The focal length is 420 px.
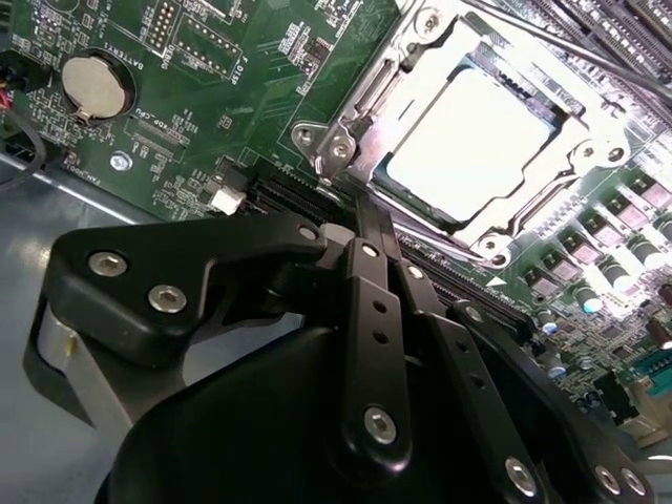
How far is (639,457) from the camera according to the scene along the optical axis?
0.645ft

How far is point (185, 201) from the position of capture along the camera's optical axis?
165 millimetres

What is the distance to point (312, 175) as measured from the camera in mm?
156

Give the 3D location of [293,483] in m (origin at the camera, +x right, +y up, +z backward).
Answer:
(-0.006, -0.033, -0.059)

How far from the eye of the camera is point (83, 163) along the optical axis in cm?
15.7

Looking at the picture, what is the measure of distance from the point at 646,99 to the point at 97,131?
0.188m

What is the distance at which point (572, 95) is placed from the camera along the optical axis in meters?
0.134

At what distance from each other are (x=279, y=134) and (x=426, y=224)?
6.4 centimetres

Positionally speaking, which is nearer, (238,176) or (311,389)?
(311,389)

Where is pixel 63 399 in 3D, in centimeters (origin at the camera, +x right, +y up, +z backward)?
(-5.3, -3.0, -8.1)

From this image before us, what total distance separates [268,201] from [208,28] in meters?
0.060

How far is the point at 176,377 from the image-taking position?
7.4 centimetres

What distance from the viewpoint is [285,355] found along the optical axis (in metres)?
0.080

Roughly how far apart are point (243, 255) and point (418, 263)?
96 millimetres

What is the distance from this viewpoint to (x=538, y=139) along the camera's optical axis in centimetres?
13.7

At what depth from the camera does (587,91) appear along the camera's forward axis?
0.437 ft

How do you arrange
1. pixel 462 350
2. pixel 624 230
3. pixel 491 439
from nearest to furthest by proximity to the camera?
1. pixel 491 439
2. pixel 462 350
3. pixel 624 230

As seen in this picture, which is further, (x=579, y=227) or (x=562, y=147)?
(x=579, y=227)

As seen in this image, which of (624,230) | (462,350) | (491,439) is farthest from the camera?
(624,230)

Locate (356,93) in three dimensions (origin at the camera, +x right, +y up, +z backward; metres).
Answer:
(0.007, 0.050, -0.134)

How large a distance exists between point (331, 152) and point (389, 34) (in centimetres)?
4.1

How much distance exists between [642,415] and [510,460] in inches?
6.80

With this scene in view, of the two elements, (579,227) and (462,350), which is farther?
(579,227)
